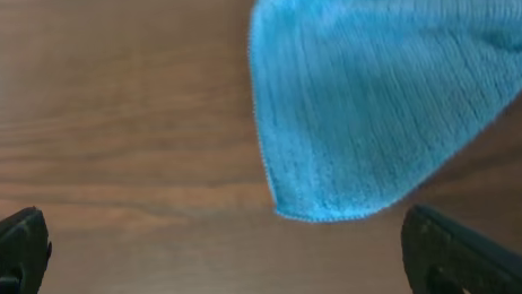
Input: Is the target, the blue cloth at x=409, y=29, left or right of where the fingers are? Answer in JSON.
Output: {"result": "right"}
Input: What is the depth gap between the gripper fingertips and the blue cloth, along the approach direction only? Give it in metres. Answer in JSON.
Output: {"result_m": 0.157}
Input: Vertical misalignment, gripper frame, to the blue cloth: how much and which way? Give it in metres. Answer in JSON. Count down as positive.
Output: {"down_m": -0.017}
